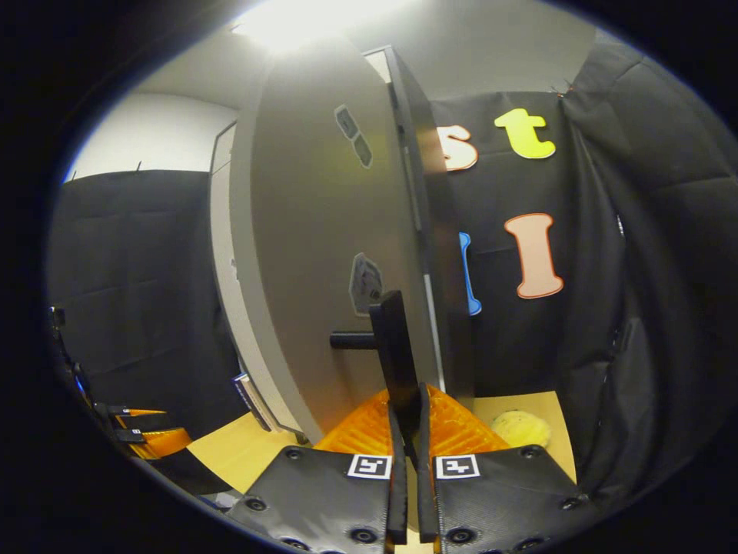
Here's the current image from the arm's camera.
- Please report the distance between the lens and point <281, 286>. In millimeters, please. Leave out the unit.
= 106
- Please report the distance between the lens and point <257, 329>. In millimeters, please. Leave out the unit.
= 103
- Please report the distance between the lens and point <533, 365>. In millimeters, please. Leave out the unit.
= 689
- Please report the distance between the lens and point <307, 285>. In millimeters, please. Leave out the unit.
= 120
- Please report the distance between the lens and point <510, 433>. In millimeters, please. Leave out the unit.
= 399
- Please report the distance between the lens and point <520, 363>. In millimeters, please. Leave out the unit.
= 709
